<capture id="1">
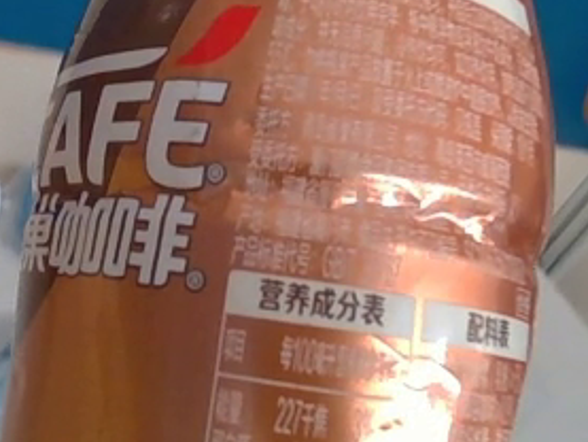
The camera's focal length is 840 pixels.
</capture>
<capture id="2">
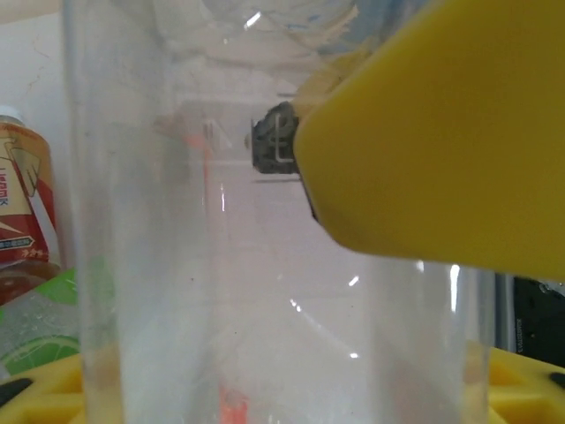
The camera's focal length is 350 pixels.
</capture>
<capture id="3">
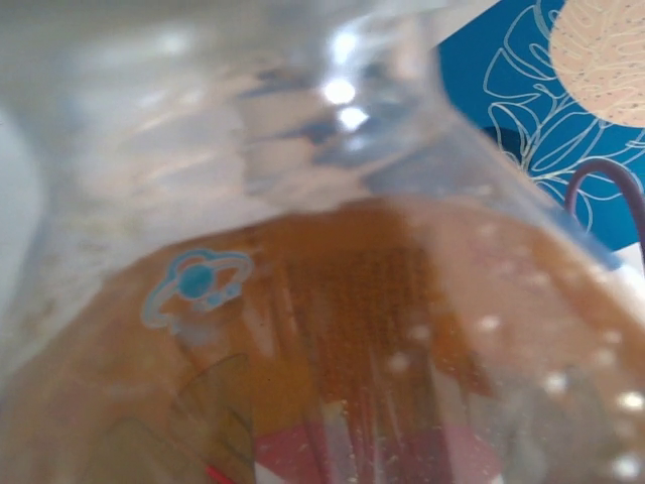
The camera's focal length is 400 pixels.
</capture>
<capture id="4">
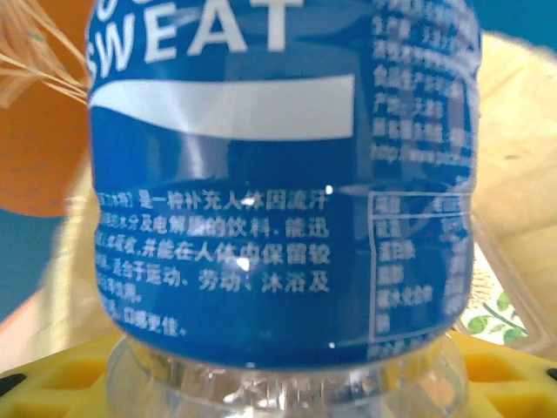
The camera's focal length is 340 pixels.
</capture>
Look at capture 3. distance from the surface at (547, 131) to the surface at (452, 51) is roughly 7.5 inches
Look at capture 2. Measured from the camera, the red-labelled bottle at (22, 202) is 9.2 inches away.
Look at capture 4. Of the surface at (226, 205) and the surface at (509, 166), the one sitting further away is the surface at (509, 166).
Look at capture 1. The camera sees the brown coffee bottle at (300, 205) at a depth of 2.7 inches.
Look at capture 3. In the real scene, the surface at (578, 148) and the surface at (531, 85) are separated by 4.5 inches, point to point.
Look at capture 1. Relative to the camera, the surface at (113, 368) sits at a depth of 2.7 inches.
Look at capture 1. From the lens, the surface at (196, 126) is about 2.8 inches away.
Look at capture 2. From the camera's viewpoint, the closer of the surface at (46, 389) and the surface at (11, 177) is the surface at (46, 389).
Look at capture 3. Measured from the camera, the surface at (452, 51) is 24.4 inches away.
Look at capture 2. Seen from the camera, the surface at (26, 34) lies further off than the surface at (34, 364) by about 10.2 inches.
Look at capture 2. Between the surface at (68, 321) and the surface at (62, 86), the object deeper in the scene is the surface at (62, 86).
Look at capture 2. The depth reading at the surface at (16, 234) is 8.6 inches.
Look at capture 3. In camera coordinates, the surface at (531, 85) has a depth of 23.0 inches.
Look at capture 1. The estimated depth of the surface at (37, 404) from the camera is 2.9 inches.
